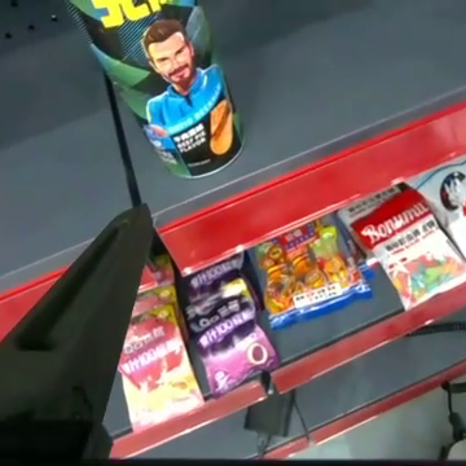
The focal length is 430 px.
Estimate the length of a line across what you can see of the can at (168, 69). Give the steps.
Actual size ≈ 6.0 cm
Edges: (121, 97), (211, 46)
Size in pixels = √((211 - 121)² + (97 - 46)²) = 103 px
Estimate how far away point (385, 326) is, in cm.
65.6
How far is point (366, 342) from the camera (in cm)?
66.3
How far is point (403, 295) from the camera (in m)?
0.654
